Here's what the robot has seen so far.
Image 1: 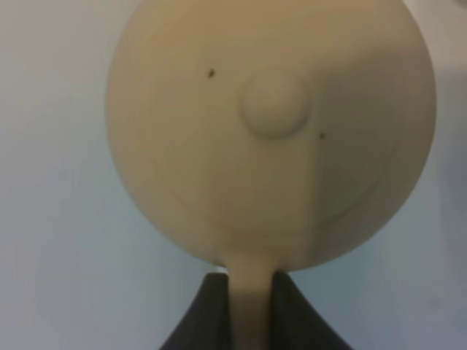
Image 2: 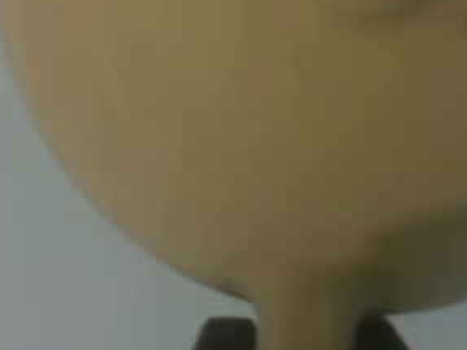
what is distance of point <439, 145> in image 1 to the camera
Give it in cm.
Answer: 18 centimetres.
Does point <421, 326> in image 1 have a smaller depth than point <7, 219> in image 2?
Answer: Yes.
